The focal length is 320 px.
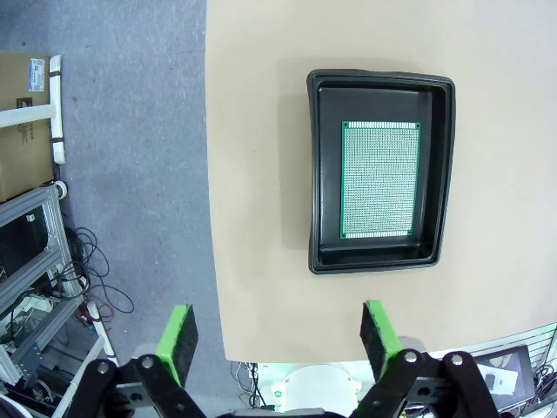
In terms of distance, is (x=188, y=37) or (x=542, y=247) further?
(x=188, y=37)

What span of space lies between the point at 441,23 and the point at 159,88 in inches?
42.26

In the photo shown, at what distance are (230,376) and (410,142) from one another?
1.690 meters

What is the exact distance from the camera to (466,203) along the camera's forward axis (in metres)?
0.307

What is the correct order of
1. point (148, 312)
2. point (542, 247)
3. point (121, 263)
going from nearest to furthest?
point (542, 247) → point (121, 263) → point (148, 312)

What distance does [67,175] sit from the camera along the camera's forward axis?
1196 millimetres

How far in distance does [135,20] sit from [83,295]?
53.26 inches

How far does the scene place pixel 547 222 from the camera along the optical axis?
0.313 meters

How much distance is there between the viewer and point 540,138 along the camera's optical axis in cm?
27.6

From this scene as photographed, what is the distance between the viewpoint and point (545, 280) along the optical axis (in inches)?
13.62

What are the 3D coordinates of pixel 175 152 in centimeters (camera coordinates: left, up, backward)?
(40.0, 23.3, -116.0)

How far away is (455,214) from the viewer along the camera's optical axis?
31.2 centimetres

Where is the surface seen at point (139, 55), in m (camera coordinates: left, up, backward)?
(0.536, 0.610, -1.025)

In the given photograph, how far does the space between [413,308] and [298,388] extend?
0.301 meters

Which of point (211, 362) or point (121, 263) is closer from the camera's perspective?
point (121, 263)

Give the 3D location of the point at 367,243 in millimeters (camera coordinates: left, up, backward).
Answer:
(-95, -32, -321)

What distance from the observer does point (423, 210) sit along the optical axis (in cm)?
30.5

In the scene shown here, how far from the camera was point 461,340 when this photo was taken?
37.9cm

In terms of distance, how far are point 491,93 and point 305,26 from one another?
0.208m

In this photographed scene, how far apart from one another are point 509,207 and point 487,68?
16.7cm

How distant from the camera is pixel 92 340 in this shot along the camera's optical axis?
1.534 metres

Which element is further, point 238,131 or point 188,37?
point 188,37

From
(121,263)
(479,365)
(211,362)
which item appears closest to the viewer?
(479,365)
